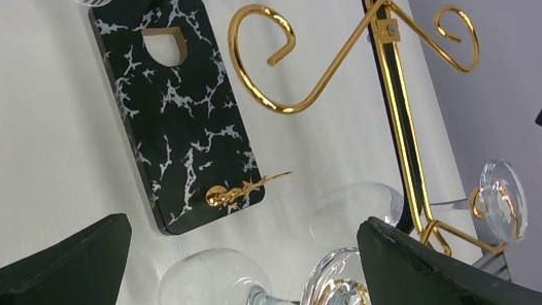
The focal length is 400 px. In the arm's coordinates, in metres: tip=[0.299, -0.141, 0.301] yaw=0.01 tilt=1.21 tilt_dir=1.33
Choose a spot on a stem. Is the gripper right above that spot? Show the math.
Stem: at (262, 304)
Where the gripper would land: (82, 262)
Offset right in the picture ≈ 0.086 m
Offset up in the picture ≈ -0.033 m
Picture right, in the arm's axes = (cos(yaw), sin(yaw)) = (cos(0.01), sin(0.01)) = (1.000, 0.010)
Picture up, in the arm's axes = (-sin(yaw), cos(yaw)) = (-0.010, 1.000)
Move = offset right × picture right + offset up × picture up = 0.086 × (1.000, 0.010) + (-0.033) × (-0.010, 1.000) = (0.086, -0.032) m
New position = tip + move = (0.299, -0.141) + (0.086, -0.032) = (0.385, -0.173) m
Distance to move = √(0.086² + (-0.032)²) = 0.092 m
Lined up (within 0.02 m)? 0.092 ≥ 0.02, so no
